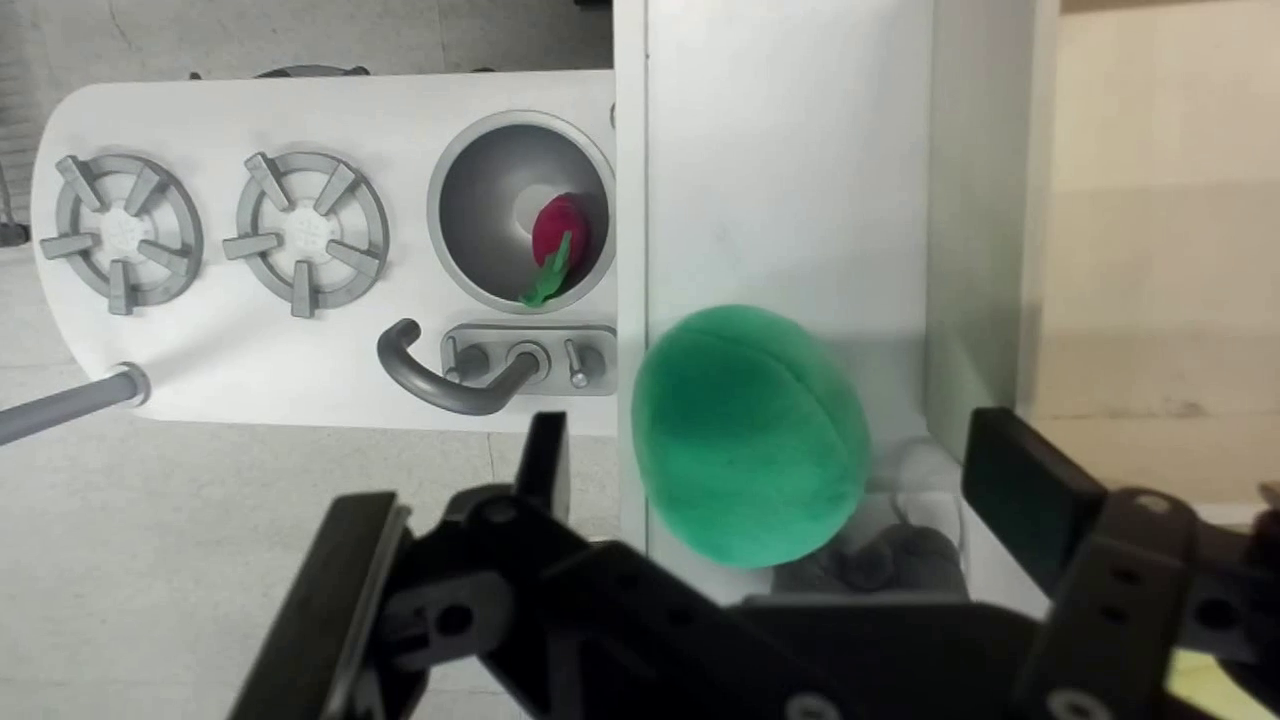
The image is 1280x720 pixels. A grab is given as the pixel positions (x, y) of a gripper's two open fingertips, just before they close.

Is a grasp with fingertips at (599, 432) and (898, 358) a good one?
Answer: Yes

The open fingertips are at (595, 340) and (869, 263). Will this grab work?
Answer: No

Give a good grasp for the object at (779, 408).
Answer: [[601, 402], [913, 432]]

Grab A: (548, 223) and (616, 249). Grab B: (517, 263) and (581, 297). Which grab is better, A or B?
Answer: B

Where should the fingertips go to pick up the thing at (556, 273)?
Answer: [[530, 263], [573, 287]]

